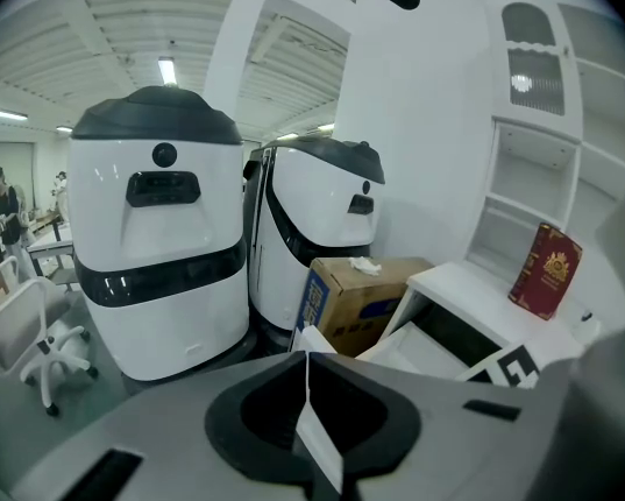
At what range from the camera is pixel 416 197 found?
2.874ft

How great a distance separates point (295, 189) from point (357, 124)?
954 mm

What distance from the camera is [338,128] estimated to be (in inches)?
51.89

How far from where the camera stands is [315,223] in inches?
25.79

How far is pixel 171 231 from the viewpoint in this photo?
37.1 cm

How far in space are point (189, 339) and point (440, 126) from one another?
145.4 cm

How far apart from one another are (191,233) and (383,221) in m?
1.001

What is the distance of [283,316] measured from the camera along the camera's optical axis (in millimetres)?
781

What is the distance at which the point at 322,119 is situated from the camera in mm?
3643

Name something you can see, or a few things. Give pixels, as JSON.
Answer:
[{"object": "red book", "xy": [546, 272]}]

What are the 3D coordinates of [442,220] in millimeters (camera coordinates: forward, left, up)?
(763, -643, 155)

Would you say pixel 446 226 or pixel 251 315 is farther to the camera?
pixel 251 315

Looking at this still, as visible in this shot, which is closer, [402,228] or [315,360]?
[315,360]

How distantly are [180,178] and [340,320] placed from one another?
0.548m

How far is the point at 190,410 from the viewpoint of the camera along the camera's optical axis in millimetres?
40

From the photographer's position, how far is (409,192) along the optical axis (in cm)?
90.8

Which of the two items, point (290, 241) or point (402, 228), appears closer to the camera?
point (290, 241)

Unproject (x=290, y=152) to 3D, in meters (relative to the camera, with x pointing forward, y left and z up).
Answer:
(0.637, 0.083, 0.382)
